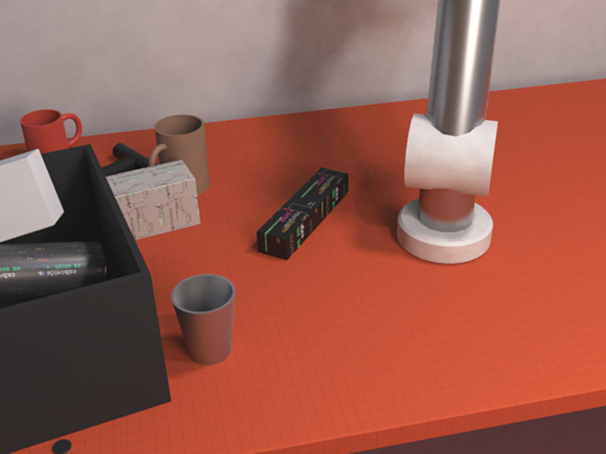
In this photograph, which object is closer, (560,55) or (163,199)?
(163,199)

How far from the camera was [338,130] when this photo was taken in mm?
1358

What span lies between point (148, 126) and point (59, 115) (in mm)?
272

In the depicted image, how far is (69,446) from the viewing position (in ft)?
2.53

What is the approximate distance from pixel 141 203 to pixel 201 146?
147 millimetres

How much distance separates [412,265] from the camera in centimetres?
101.8

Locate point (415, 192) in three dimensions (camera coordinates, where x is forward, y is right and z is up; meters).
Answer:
(1.174, 0.172, 0.053)

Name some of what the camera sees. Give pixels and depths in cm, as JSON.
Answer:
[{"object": "cup", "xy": [207, 326], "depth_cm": 82.7}, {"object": "coin", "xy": [61, 446], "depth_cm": 77.1}]

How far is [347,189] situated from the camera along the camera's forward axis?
3.839ft

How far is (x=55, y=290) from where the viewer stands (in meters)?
0.84

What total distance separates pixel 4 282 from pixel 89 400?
15.6 cm

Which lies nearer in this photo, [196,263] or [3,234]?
[3,234]

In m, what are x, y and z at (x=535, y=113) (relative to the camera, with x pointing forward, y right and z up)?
(1.400, 0.424, 0.207)

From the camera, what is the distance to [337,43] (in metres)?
1.49

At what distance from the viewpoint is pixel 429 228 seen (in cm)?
102.7

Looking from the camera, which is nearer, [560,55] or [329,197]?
[329,197]

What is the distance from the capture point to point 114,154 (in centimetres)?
127.4

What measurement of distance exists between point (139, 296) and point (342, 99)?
916 millimetres
